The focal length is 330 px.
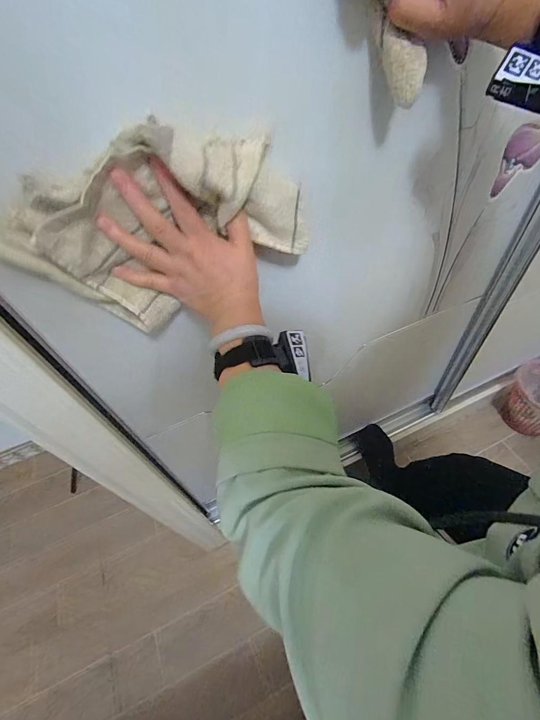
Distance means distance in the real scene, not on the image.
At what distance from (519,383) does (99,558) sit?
57.90 inches

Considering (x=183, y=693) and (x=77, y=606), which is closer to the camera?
(x=183, y=693)

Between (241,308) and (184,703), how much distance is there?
1020mm

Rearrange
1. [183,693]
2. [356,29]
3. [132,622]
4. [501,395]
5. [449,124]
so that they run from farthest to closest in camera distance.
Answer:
[501,395] → [132,622] → [183,693] → [449,124] → [356,29]

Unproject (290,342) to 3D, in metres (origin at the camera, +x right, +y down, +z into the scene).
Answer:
(0.024, -0.019, 0.371)

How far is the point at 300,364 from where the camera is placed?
364mm

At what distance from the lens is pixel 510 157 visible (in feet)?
1.586

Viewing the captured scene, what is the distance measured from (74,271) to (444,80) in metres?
0.456

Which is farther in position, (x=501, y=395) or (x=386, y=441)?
(x=501, y=395)

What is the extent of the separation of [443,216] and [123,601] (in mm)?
1214

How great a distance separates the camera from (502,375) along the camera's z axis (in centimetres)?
104.2

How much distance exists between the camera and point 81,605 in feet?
3.039

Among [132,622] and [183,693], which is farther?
[132,622]

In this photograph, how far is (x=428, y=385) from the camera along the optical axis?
99.5 cm

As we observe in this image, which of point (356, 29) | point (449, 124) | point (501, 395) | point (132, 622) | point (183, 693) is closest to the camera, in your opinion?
point (356, 29)

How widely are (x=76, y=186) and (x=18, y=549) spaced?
127.0 centimetres

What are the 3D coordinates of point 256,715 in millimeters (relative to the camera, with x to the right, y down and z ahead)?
(-31, 901, 778)

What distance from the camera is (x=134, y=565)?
37.84 inches

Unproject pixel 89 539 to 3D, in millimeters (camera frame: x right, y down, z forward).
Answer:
(-571, 577, 1038)

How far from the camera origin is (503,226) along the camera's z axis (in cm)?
60.1

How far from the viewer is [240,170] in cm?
31.7

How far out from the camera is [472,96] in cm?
39.4

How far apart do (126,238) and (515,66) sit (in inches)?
14.92
